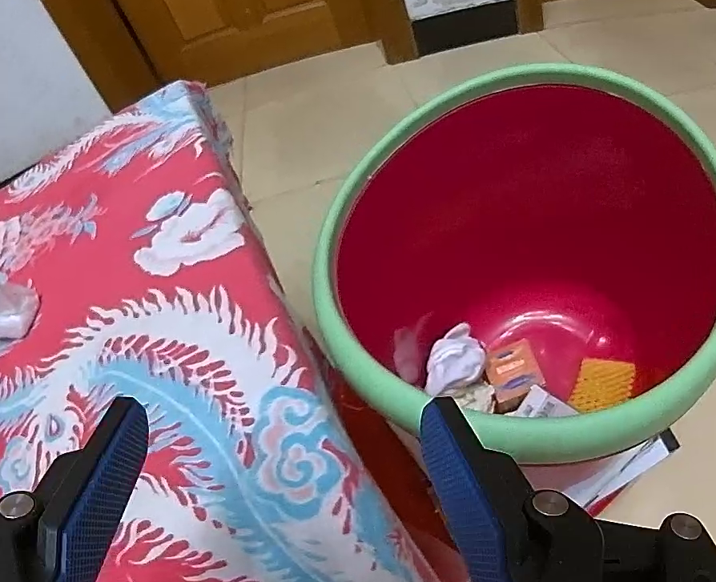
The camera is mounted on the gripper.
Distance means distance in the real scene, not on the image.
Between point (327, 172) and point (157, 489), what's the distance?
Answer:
Roughly 1080 millimetres.
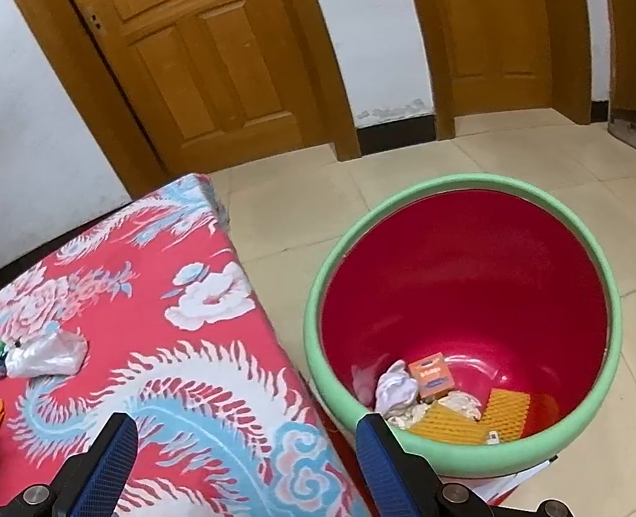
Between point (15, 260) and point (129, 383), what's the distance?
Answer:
Roughly 1917 millimetres.
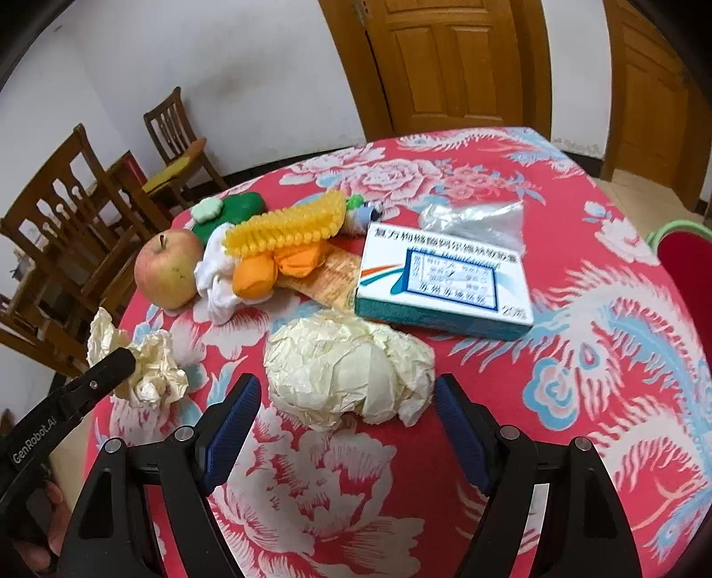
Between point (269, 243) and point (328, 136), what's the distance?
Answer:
Roughly 1473 millimetres.
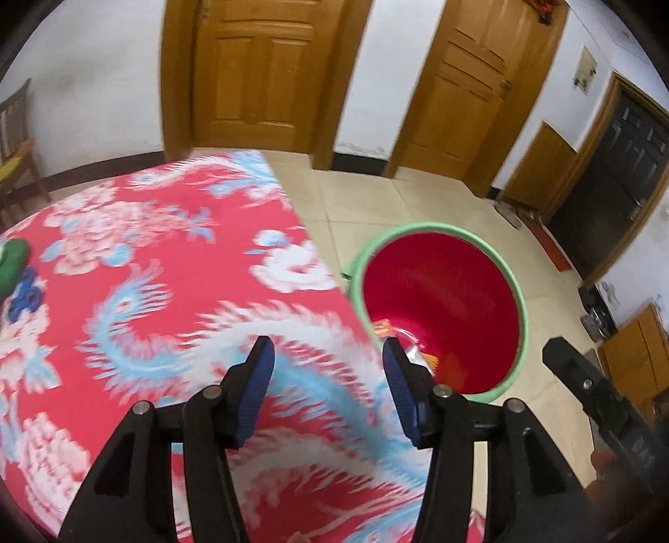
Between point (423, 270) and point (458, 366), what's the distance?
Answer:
Roughly 182 millimetres.
